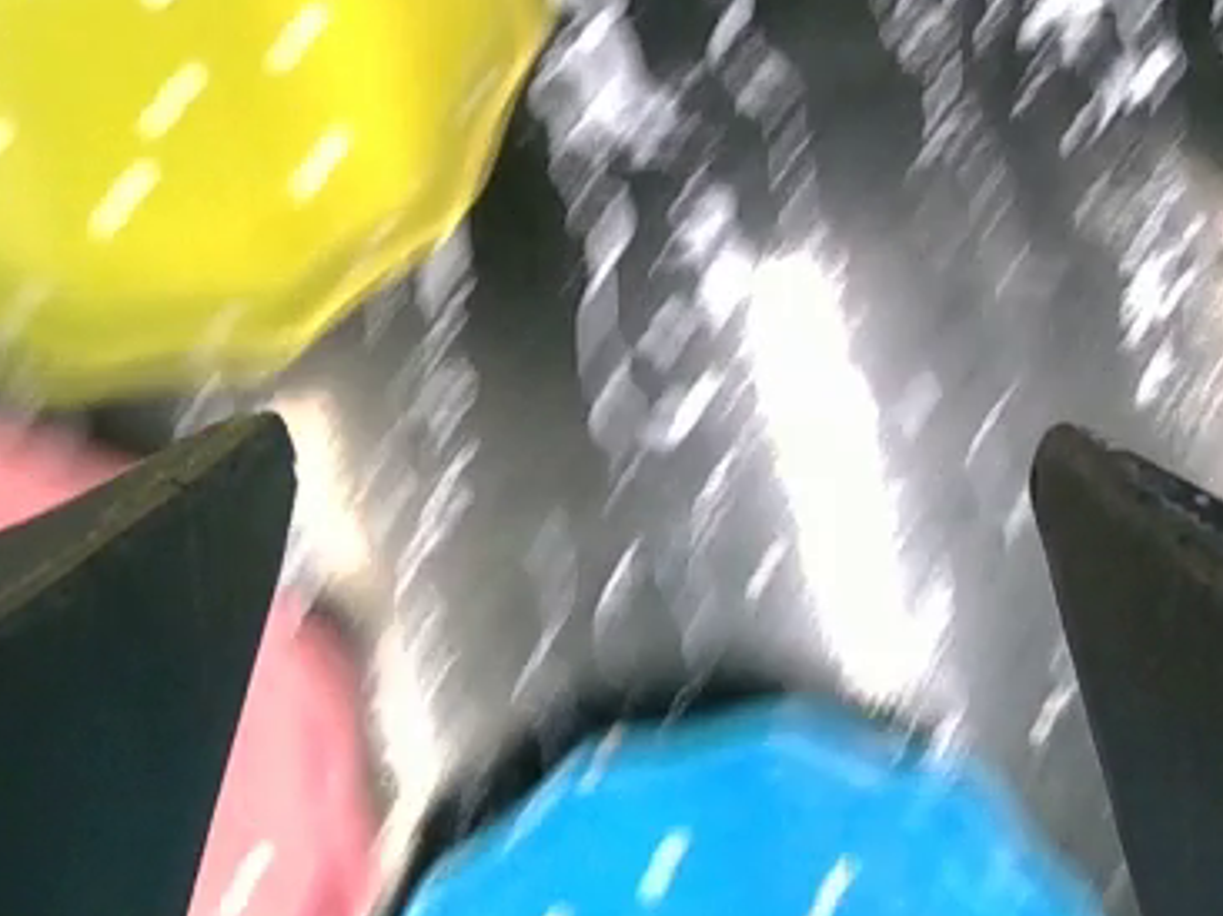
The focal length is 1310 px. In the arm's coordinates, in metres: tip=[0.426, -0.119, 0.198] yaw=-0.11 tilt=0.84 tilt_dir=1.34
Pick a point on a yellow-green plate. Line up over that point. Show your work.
Yellow-green plate: at (91, 5)
Where the gripper would land: (576, 328)
Gap right in the picture ≈ -0.115 m
Gap up in the picture ≈ 0.077 m
Picture right, in the arm's axes = (cos(yaw), sin(yaw)) = (cos(-0.11), sin(-0.11)) = (0.994, -0.110)
Picture up, in the arm's axes = (-sin(yaw), cos(yaw)) = (0.110, 0.994)
Move = gap right · picture right + gap up · picture up = -0.115 · (0.994, -0.110) + 0.077 · (0.110, 0.994) = (-0.106, 0.089) m
Goal = tip + move = (0.426, -0.119) + (-0.106, 0.089) = (0.320, -0.030) m
Distance to move = √((-0.106)² + 0.089²) = 0.138 m
Lined up already (within 0.02 m)? 0.138 ≥ 0.02, so no
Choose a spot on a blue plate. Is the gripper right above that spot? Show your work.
Blue plate: at (776, 884)
Where the gripper would land: (576, 328)
Gap right in the picture ≈ 0.053 m
Gap up in the picture ≈ -0.145 m
Picture right, in the arm's axes = (cos(yaw), sin(yaw)) = (cos(-0.11), sin(-0.11)) = (0.994, -0.110)
Picture up, in the arm's axes = (-sin(yaw), cos(yaw)) = (0.110, 0.994)
Move = gap right · picture right + gap up · picture up = 0.053 · (0.994, -0.110) + (-0.145) · (0.110, 0.994) = (0.037, -0.150) m
Goal = tip + move = (0.426, -0.119) + (0.037, -0.150) = (0.463, -0.269) m
Distance to move = √(0.037² + (-0.150)²) = 0.154 m
Lined up (within 0.02 m)? 0.154 ≥ 0.02, so no
